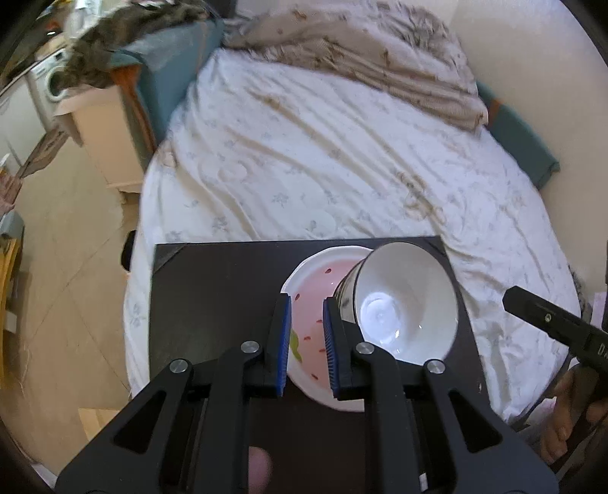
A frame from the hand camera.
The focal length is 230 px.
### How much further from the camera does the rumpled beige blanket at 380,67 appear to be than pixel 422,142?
It's 6.4 inches farther away.

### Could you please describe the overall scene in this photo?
A black gripper with blue-edged fingers reaches toward a white bowl tilted on a pink plate, which rests on a dark board. The board lies on a bed with a pale patterned sheet and a bunched-up blanket at the far end. To the left there is a tan floor, with a white front-loading machine in the background.

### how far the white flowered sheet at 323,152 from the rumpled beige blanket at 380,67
About 25.8 inches, straight-line.

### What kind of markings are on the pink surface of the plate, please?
Small red marks and a green shape

